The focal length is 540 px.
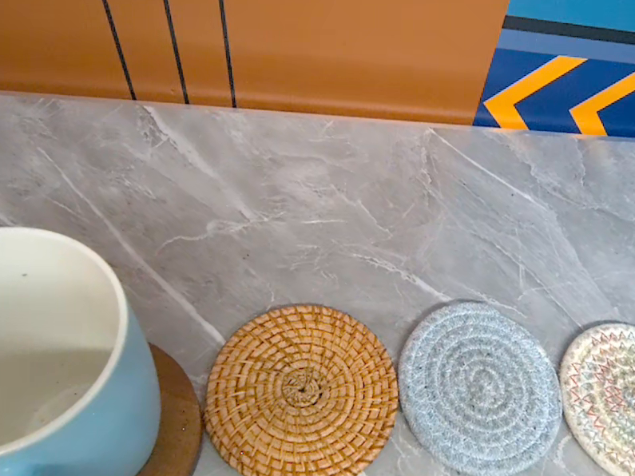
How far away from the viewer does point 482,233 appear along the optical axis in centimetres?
38.9

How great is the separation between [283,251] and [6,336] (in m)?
0.159

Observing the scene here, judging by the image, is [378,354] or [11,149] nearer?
[378,354]

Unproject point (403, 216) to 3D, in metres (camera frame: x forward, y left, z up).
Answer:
(0.396, -0.065, 0.014)

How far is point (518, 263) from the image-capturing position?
1.227 ft

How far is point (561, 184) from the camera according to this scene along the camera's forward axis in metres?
0.422

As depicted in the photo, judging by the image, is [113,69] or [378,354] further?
[113,69]

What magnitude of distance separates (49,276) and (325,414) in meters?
0.144

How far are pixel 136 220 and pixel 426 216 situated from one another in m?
0.192

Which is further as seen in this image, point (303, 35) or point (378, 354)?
point (303, 35)

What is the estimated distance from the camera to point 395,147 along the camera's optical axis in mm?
436

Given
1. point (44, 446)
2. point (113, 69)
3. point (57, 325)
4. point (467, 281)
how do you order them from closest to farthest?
1. point (44, 446)
2. point (57, 325)
3. point (467, 281)
4. point (113, 69)

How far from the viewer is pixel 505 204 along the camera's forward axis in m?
0.407

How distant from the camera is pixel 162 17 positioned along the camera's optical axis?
1.415 ft

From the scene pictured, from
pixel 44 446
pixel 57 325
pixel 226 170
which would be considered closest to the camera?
pixel 44 446

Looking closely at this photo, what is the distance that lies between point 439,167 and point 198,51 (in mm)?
193

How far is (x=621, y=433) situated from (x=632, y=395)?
0.029 meters

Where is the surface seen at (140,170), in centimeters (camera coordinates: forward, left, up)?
(41.1, 11.2, 3.8)

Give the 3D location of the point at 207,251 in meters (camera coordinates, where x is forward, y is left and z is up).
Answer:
(0.374, 0.066, -0.011)

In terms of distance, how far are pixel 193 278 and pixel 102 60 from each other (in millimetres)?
185

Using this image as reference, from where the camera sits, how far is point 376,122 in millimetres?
452

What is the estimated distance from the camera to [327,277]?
0.363 meters

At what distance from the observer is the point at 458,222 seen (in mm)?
395
